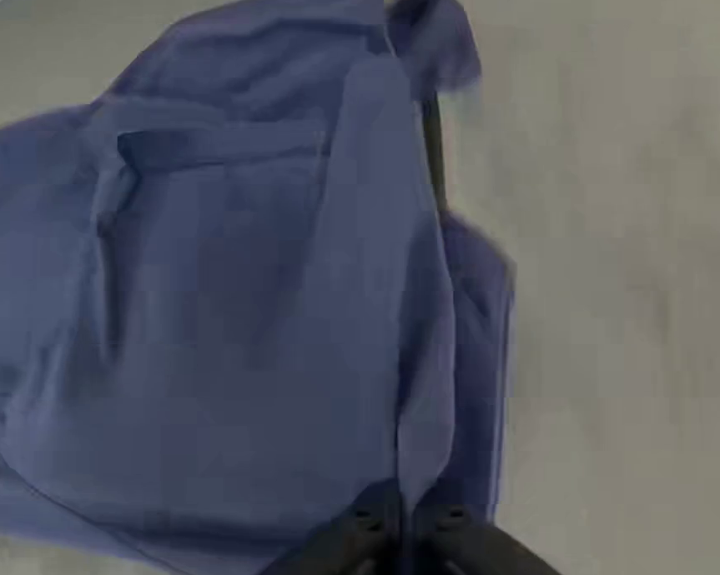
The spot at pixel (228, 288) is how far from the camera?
about 195mm

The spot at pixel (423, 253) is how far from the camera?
about 174mm

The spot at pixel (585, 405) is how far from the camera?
about 150mm

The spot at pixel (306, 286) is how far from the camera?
about 186mm

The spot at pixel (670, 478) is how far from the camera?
about 132mm

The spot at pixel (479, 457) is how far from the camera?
about 142mm

